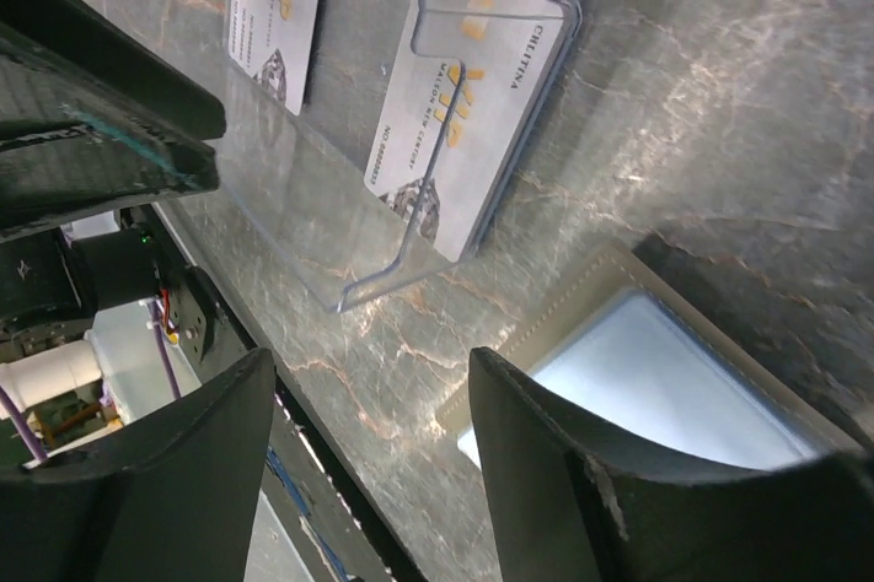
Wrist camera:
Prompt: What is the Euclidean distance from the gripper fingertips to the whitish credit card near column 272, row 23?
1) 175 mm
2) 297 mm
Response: 1) 175 mm

